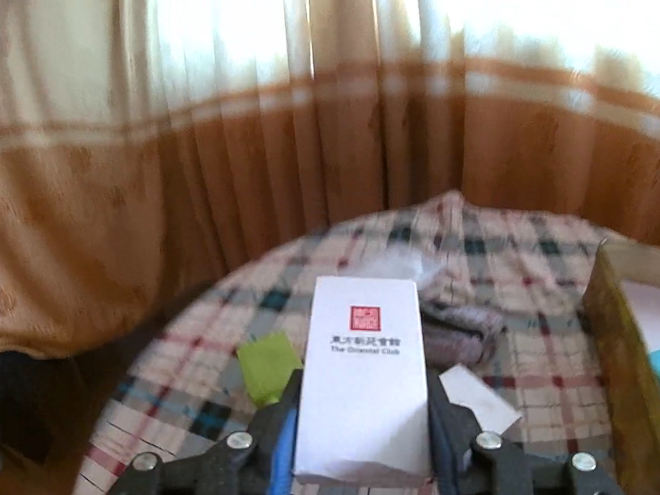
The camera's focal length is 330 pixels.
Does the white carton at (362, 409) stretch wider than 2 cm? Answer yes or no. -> yes
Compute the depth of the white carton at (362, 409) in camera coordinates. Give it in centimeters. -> 9.2 cm
